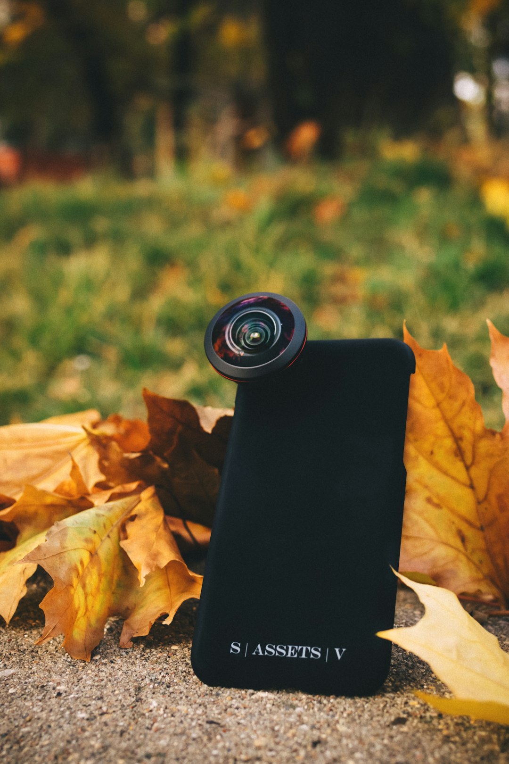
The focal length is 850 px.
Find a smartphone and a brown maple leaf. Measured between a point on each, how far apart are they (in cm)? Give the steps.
Smartphone: at (304, 506), depth ~ 32.4 cm
Brown maple leaf: at (110, 573), depth ~ 33.7 cm
Offset across the image ~ 8.1 cm
Depth offset = 33.7 - 32.4 = 1.3 cm
Total distance = sqrt(offset across the image**2 + depth offset**2) = sqrt(8.1**2 + 1.3**2) = 8.2 cm
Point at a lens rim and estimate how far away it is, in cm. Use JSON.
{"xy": [268, 364], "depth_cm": 32.2}
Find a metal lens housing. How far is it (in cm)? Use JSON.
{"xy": [255, 336], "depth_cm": 32.8}
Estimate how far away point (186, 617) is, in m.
0.355
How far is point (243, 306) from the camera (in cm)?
34.0
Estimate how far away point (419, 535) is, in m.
0.326
